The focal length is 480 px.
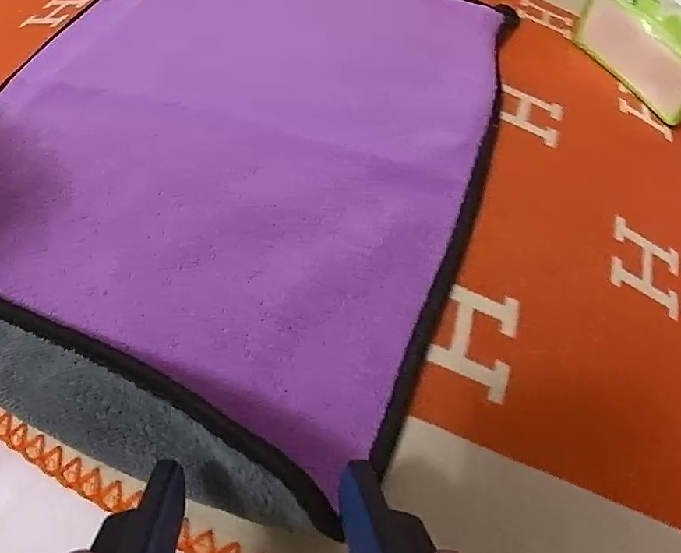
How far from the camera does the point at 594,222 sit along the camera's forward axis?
21.6cm

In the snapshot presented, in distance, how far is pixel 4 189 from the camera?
0.638ft

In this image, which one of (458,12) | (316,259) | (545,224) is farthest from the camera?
(458,12)

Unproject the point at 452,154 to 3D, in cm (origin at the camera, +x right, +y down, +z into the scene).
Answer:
(5.4, -5.8, 21.8)

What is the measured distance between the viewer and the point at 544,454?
0.160 meters

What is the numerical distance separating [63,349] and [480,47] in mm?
276

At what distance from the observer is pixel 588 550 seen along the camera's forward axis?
14.3cm

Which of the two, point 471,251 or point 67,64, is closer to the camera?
point 471,251

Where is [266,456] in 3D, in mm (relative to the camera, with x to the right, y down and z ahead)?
(-20, 50, 126)

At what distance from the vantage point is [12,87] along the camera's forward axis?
0.234 metres

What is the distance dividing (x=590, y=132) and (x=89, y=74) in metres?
0.296

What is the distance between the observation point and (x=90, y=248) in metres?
0.181

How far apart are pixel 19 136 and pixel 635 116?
15.04 inches

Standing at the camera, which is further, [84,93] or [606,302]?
[84,93]

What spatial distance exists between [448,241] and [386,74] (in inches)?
4.24

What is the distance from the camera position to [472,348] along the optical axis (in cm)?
17.7

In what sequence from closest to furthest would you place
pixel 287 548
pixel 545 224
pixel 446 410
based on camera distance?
pixel 287 548, pixel 446 410, pixel 545 224

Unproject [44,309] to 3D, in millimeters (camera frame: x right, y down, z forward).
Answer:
(-119, 10, 166)

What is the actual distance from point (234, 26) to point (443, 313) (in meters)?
0.212

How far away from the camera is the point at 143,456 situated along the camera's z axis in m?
0.137

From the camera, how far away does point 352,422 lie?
0.511 ft

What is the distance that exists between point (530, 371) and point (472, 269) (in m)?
0.048
